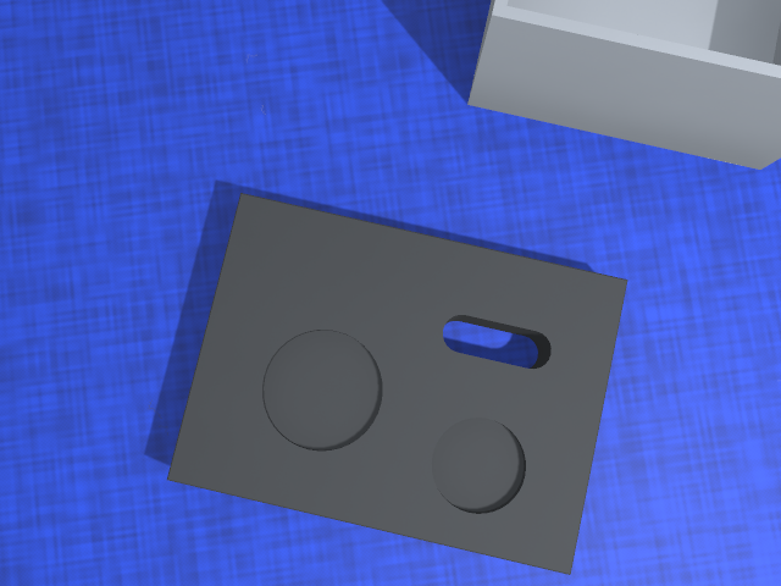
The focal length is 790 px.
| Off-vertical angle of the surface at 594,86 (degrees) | 0 |
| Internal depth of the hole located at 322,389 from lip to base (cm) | 0.3 |
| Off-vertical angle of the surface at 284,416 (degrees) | 90 |
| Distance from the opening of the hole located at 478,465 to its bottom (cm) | 0.5 |
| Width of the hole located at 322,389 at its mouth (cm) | 4.3 |
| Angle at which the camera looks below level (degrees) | 83 |
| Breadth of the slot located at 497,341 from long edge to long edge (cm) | 1.4 |
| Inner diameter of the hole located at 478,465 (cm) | 3.3 |
